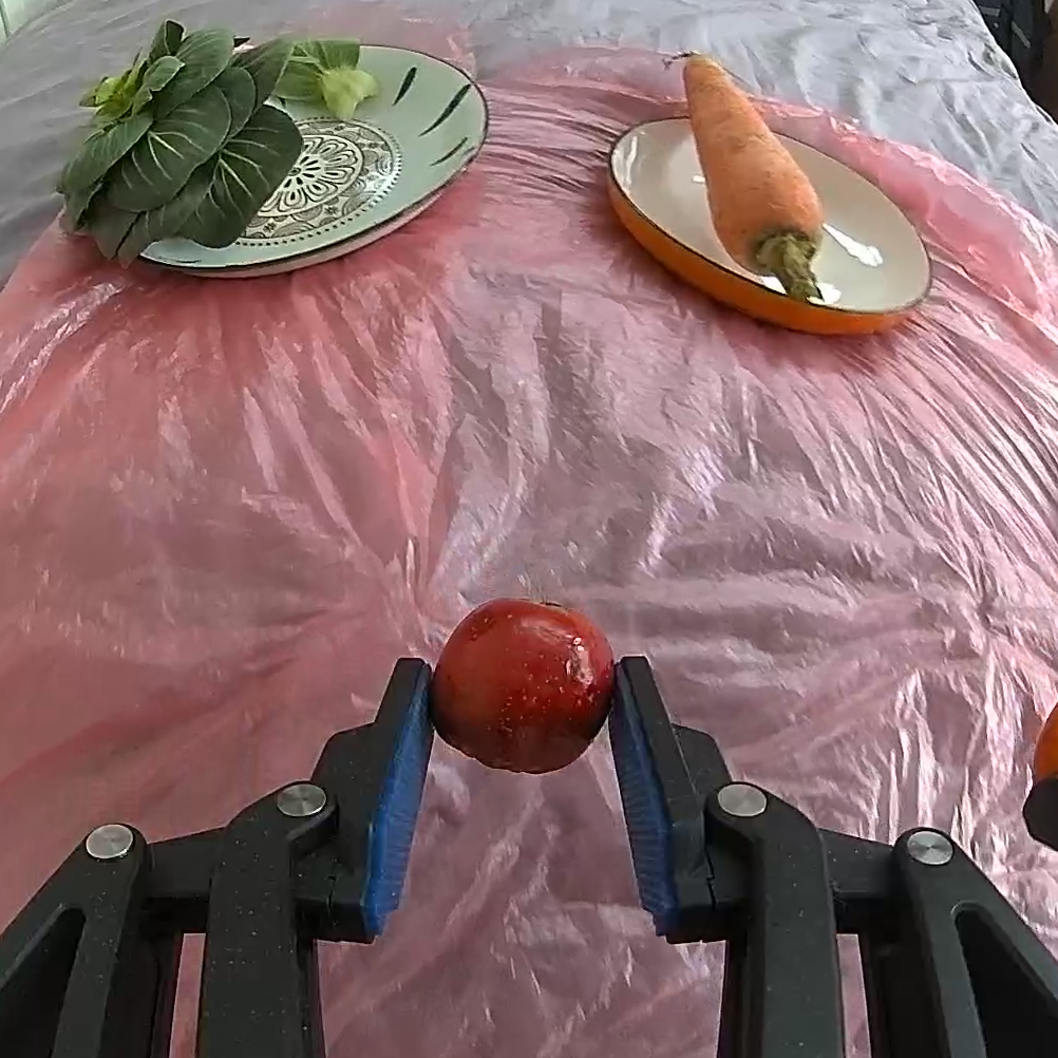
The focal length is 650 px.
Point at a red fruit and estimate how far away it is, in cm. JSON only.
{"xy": [521, 695], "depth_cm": 10.5}
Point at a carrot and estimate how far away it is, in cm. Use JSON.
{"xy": [767, 213], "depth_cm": 23.3}
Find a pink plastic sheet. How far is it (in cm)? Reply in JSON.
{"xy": [169, 518], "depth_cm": 16.9}
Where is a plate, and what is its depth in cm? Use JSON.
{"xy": [362, 175], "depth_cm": 28.2}
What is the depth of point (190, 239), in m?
0.22
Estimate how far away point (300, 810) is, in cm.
7.4
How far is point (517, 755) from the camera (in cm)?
10.6
